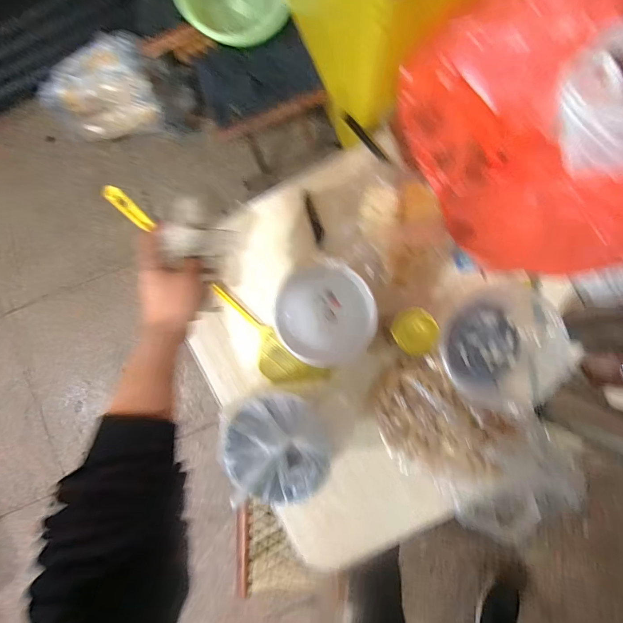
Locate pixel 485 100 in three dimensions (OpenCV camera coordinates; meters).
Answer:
(0.169, -0.206, 0.333)

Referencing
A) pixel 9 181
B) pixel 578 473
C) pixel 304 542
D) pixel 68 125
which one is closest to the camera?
pixel 578 473

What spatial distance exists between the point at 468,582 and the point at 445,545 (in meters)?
0.108

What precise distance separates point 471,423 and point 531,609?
0.952 meters

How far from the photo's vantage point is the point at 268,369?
22.41 inches

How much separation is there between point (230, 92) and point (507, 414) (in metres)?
0.913

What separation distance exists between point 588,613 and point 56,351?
1819 mm

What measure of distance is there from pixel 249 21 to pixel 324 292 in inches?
25.77

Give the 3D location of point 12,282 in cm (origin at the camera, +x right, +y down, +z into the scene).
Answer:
(-101.9, -10.1, 120.1)

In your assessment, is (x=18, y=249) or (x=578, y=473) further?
(x=18, y=249)

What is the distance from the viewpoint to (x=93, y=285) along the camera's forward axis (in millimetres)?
1191

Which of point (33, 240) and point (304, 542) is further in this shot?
point (33, 240)

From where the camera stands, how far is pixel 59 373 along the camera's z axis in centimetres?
118.5

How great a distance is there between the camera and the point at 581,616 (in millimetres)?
986

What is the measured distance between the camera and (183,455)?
43.69 inches

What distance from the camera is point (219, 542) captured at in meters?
1.101

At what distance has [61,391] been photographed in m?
1.158

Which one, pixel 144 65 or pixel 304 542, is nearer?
pixel 304 542

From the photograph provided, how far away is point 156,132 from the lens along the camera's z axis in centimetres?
104.2

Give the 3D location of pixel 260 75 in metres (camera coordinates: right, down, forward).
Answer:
(-0.120, -0.566, 0.831)

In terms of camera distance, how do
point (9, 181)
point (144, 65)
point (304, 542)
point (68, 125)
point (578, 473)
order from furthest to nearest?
point (9, 181), point (68, 125), point (144, 65), point (304, 542), point (578, 473)

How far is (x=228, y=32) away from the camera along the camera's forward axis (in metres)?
0.782

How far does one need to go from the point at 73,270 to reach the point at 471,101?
4.192 ft
